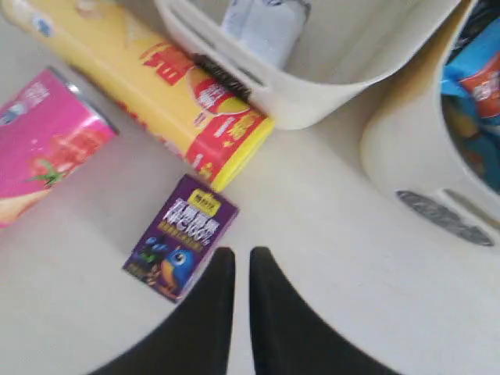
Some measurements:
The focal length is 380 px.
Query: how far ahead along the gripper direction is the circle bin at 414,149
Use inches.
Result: 4.3 in
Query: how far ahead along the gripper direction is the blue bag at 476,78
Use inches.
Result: 5.8 in
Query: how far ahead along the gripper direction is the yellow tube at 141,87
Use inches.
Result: 6.6 in
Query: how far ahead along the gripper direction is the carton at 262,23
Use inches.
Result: 5.9 in
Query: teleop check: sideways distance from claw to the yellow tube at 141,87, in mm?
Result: Left by 71 mm
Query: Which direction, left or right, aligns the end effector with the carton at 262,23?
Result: Right
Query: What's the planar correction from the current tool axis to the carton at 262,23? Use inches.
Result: Right by 0.4 in / up by 2.9 in
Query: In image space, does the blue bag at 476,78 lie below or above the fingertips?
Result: Above
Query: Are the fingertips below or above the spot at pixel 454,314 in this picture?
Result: Above
